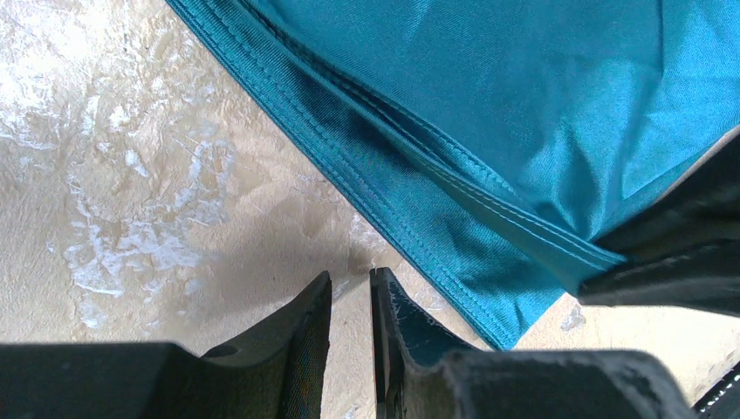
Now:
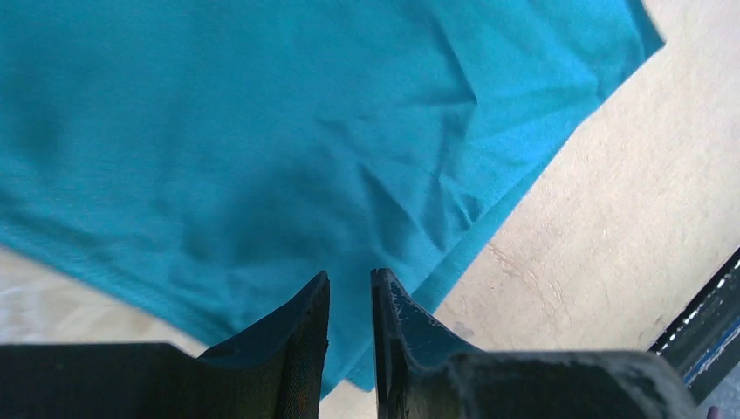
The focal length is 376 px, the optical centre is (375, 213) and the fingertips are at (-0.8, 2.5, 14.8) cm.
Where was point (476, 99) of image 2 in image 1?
[663, 72]
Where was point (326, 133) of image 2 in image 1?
[549, 63]
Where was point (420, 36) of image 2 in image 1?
out of view
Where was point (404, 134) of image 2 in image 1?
[610, 86]
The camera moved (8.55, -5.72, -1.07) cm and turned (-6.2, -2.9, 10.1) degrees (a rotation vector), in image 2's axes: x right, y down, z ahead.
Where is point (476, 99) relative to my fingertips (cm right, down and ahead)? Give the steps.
In image 1: (663, 72)
Lens distortion: small
With the camera's turn undone = (663, 72) rotated by (6.2, 2.9, -10.1) degrees = (676, -40)
Disparity in x = 676 - 476 = 200 px
Pixels from centre = 676 - 375 = 301 px
Depth = (focal length * move right - pixels from centre * move ahead) / disparity = (376 * 8.55 - 301 * (-1.07)) / 200 = (3214.8 - (-322.07)) / 200 = 3536.87 / 200 = 17.7 cm
Right of the camera = (x - centre x) * depth / focal length = (476 - 375) * 17.7 / 376 = 4.8 cm
Down from the camera = (y - centre y) * depth / focal length = (99 - 213) * 17.7 / 376 = -5.4 cm
From the fingertips = (right, down, depth) - fingertips = (4.8, -5.4, 17.7) - (-0.8, 2.5, 14.8) = (5.6, -7.9, 2.9) cm
Would closing now pinch that exact spot? no
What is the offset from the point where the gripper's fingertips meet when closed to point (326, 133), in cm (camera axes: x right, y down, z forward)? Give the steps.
In image 1: (549, 63)
Lens distortion: small
With the camera's turn undone = (549, 63) rotated by (6.2, 2.9, -10.1) degrees = (548, -24)
Disparity in x = 548 - 326 = 222 px
Pixels from centre = 548 - 375 = 173 px
Depth = (focal length * move right - pixels from centre * move ahead) / disparity = (376 * 8.55 - 173 * (-1.07)) / 222 = (3214.8 - (-185.11)) / 222 = 3399.91 / 222 = 15.3 cm
Right of the camera = (x - centre x) * depth / focal length = (326 - 375) * 15.3 / 376 = -2.0 cm
Down from the camera = (y - centre y) * depth / focal length = (133 - 213) * 15.3 / 376 = -3.3 cm
From the fingertips = (right, down, depth) - fingertips = (-2.0, -3.3, 15.3) - (-0.8, 2.5, 14.8) = (-1.2, -5.8, 0.5) cm
Would closing now pinch that exact spot? no
